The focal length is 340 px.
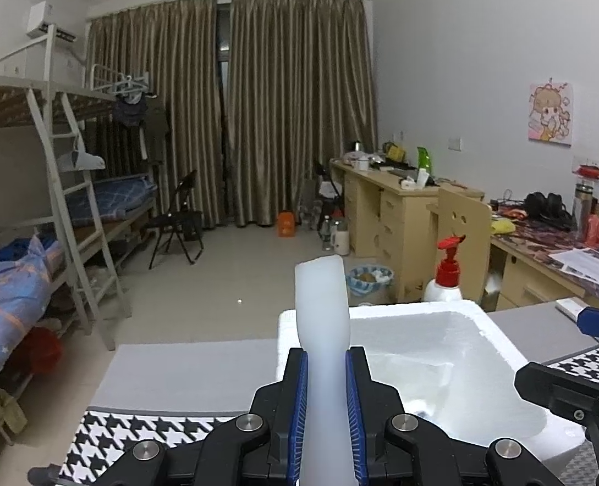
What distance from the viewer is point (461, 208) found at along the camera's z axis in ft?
3.739

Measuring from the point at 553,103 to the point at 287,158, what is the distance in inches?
111.61

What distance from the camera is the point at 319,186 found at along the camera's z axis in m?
3.337

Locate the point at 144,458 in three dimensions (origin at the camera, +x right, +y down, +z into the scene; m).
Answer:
(-0.037, 0.048, 0.060)

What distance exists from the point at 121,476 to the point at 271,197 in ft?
12.271

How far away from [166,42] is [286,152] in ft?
6.280

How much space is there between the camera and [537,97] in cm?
124.4

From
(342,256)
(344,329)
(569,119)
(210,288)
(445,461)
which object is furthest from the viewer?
(342,256)

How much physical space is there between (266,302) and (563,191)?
1809 mm

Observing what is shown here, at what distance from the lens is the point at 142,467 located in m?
0.057

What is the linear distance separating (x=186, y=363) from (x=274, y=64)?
3564 mm

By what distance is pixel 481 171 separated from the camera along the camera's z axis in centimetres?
182.0

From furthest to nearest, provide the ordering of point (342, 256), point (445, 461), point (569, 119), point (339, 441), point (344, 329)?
point (342, 256) → point (569, 119) → point (344, 329) → point (339, 441) → point (445, 461)

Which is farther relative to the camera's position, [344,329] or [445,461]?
[344,329]

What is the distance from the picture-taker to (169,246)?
320.5cm

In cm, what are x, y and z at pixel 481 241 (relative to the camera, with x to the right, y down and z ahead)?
(61.6, -1.4, 103.5)

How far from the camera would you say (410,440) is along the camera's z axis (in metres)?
0.065

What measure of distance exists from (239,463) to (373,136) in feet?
12.824

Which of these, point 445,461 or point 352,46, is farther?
point 352,46

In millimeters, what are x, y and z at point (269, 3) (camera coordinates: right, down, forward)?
(-388, -2680, 3079)

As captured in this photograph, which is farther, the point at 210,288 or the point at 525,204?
the point at 210,288

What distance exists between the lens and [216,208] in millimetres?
3700

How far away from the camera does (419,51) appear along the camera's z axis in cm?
237.4
